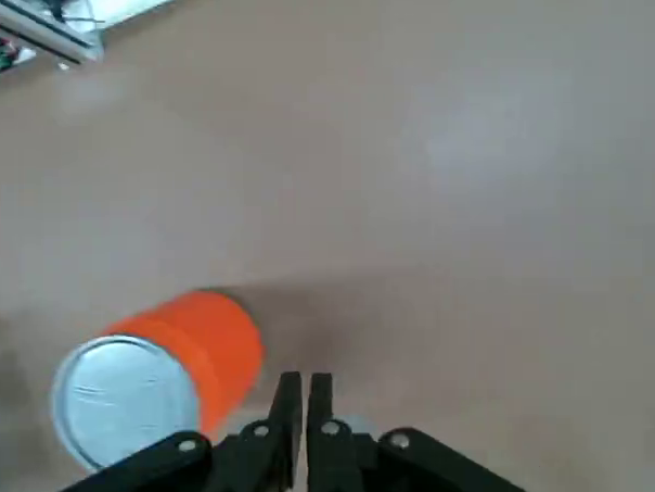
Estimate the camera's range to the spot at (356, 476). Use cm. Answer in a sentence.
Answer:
It's roughly 8.3 cm from the lens.
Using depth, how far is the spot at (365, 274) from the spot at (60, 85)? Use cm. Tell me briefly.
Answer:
Roughly 54.2 cm.
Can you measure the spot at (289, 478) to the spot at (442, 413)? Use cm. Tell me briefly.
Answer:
Close to 49.3 cm.
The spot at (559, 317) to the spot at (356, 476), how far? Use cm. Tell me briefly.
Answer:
Roughly 57.6 cm.
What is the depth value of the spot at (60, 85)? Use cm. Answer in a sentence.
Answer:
It's about 63.4 cm away.
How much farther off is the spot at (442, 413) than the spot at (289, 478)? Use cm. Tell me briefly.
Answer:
Looks like 43.4 cm.
